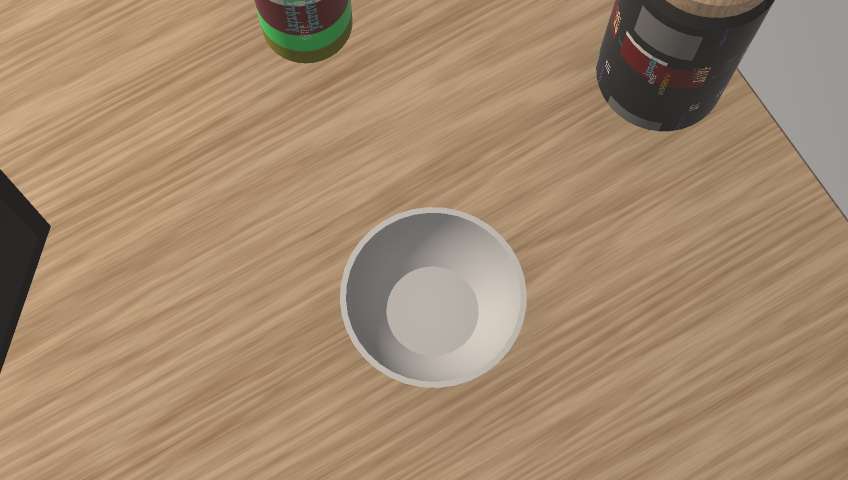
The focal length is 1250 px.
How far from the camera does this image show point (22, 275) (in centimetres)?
54.6

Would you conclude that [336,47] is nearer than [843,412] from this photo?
No

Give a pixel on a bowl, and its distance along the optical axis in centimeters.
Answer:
(433, 297), 64.6 centimeters

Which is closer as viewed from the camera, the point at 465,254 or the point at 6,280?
the point at 6,280

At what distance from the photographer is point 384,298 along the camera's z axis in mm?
644

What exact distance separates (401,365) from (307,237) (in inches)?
3.47

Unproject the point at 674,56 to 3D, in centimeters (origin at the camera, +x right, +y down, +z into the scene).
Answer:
(11.8, -8.6, 59.0)

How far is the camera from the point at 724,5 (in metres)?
0.545

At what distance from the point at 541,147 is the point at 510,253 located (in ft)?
0.265

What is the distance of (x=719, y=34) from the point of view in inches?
22.25

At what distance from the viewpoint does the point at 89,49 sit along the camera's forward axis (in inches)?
27.24

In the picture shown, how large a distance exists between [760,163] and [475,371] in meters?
0.200

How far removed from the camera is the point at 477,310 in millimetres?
644

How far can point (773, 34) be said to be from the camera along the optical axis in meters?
1.444

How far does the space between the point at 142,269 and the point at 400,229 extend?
138mm

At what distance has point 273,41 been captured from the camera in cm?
67.8

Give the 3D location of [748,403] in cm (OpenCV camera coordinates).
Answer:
(16.4, 8.3, 63.5)

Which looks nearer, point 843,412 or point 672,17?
point 672,17
